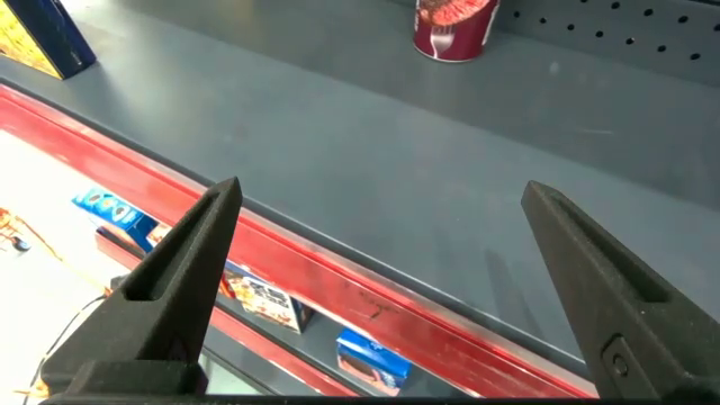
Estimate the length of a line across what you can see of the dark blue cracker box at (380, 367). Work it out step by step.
Real size: about 9.8 cm
Opposite edges: (338, 343), (404, 381)
Size in the image = sqrt((404 - 338)^2 + (381 - 343)^2) = 76 px
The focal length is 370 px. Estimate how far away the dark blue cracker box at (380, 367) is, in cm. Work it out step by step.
Distance = focal length * real size / size in the image = 370 * 9.8 / 76 = 47.7 cm
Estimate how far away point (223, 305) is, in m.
0.64
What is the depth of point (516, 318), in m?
0.21
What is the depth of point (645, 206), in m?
0.27
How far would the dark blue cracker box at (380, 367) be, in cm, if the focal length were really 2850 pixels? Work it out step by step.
Distance = focal length * real size / size in the image = 2850 * 9.8 / 76 = 367.5 cm
